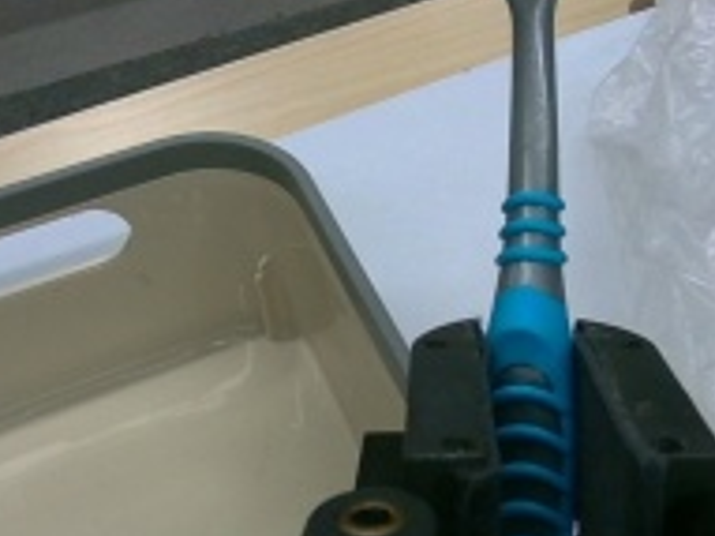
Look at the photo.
- Looking at this photo, what's the depth of point (645, 155)?
a. 0.070 metres b. 0.033 metres c. 0.306 metres d. 0.146 metres
- c.
- Who's closer to the camera, point (20, 163) or the toothbrush at (529, 429)?
a. point (20, 163) b. the toothbrush at (529, 429)
- b.
- So how far away from us is point (698, 474) in this picture?
a. 0.072 metres b. 0.132 metres c. 0.242 metres d. 0.039 metres
- a.
- Compared with point (690, 290), is point (544, 447) farther from the camera?
a. Yes b. No
- b.
- How far away does point (671, 181) sit from the point where this was shot?
a. 0.192 metres b. 0.284 metres
- b.
- From the camera, how far is point (537, 61)?
a. 0.129 metres b. 0.045 metres c. 0.220 metres d. 0.076 metres
- a.
